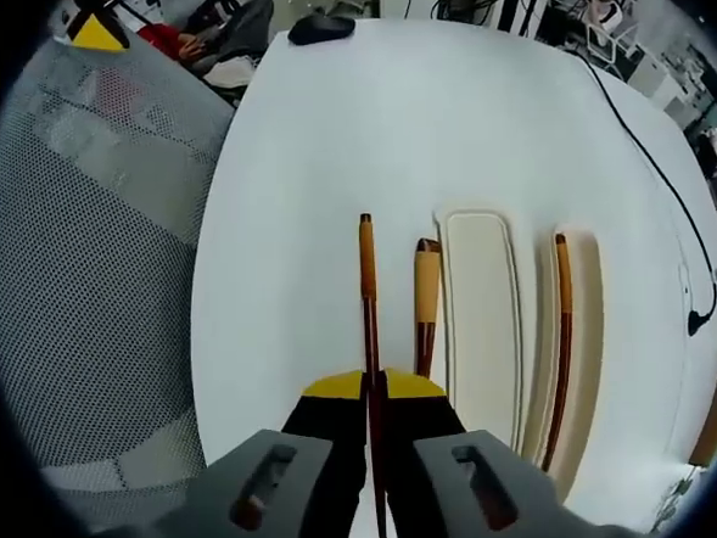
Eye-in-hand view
Between the spot at pixel x=233, y=59 and the spot at pixel x=524, y=77, the greater distance from the camera belongs to the spot at pixel x=233, y=59.
The Euclidean distance from the spot at pixel x=196, y=251 to the spot at pixel x=295, y=314 measures 0.125 metres.
Comparing how far the spot at pixel x=295, y=314 and the spot at pixel x=196, y=251 are from the camera, the nearer is the spot at pixel x=295, y=314.
The distance between the lens and the spot at pixel x=205, y=128 is 0.207 metres.
The camera is separated from the spot at pixel x=402, y=164 by 0.189 metres.
distance from the spot at pixel x=402, y=164 to the spot at pixel x=224, y=218 is roughly 0.151 metres
In camera coordinates, the spot at pixel x=224, y=218 has a depth of 0.191 metres.
